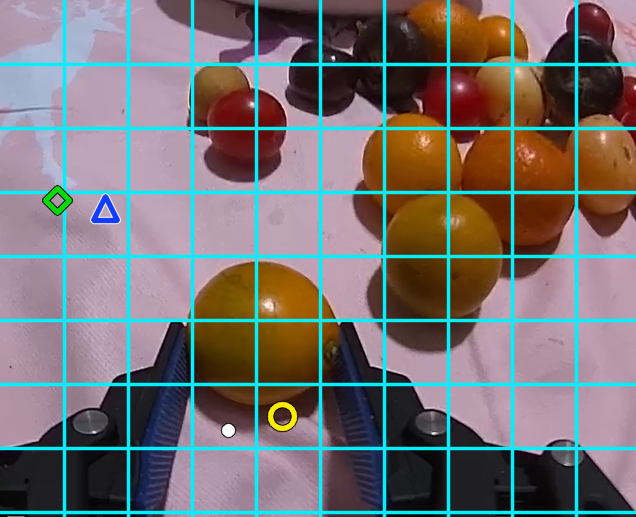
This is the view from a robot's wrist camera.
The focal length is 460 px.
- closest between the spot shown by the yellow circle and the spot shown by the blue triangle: The spot shown by the yellow circle.
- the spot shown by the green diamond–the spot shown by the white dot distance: 111 mm.
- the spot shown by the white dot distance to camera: 111 mm.
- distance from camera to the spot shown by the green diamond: 155 mm.
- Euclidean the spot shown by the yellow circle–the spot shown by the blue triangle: 99 mm.
